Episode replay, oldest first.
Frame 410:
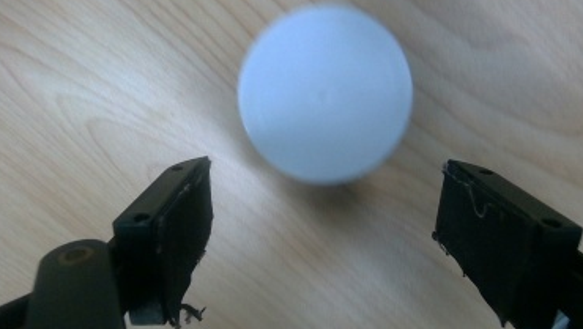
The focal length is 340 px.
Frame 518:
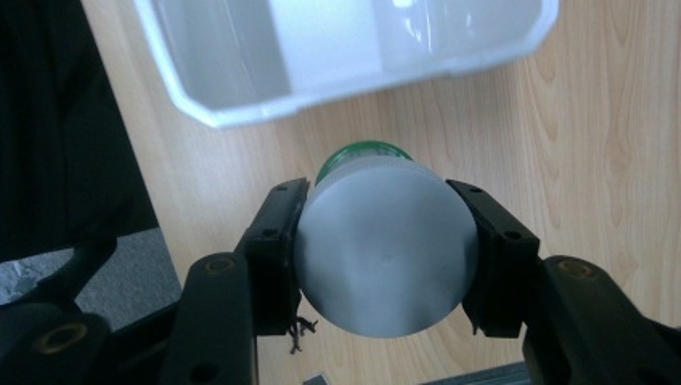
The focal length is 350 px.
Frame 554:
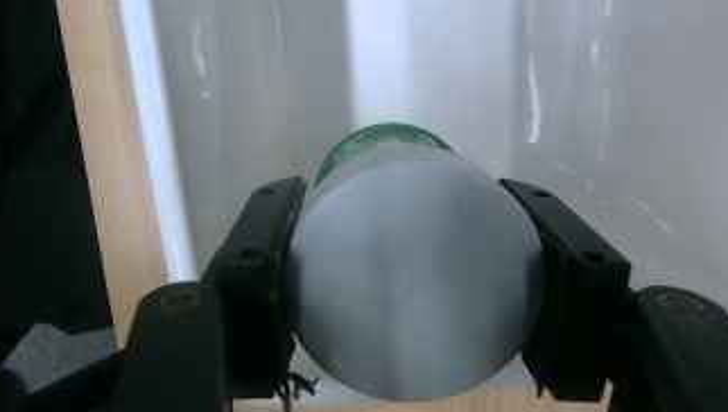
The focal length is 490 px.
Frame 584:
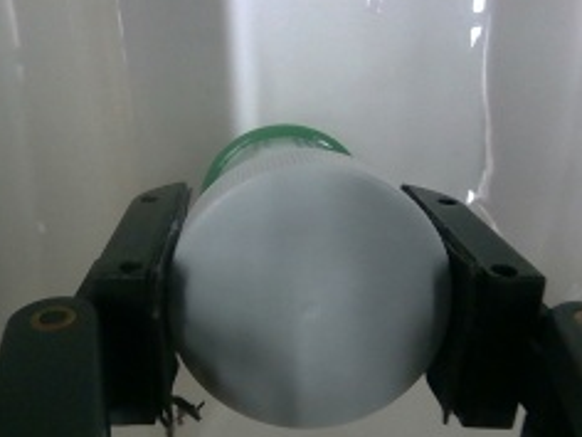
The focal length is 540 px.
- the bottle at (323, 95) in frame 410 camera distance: 3 in.
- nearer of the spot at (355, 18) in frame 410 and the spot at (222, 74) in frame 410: The spot at (355, 18) in frame 410.
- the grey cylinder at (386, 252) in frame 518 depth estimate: 3 in.
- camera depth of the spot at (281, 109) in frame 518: 11 in.
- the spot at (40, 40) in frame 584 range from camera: 6 in.
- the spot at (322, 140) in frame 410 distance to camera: 3 in.
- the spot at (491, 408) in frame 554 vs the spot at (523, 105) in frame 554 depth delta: 2 in.
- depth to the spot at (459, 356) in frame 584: 3 in.
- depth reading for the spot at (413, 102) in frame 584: 7 in.
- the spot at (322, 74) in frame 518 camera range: 11 in.
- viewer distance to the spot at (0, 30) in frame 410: 5 in.
